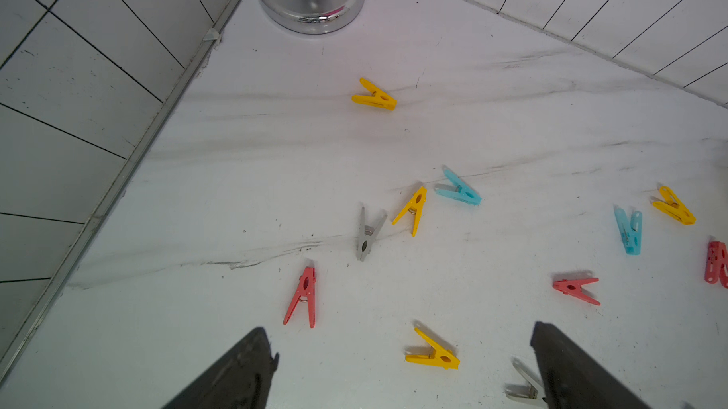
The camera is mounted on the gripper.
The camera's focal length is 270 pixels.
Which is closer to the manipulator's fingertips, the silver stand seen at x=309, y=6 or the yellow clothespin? The yellow clothespin.
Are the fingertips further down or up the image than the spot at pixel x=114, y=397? Up.
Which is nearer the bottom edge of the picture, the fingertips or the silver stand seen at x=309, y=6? The fingertips.
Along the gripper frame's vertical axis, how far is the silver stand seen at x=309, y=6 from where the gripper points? Up: 12.4 cm.
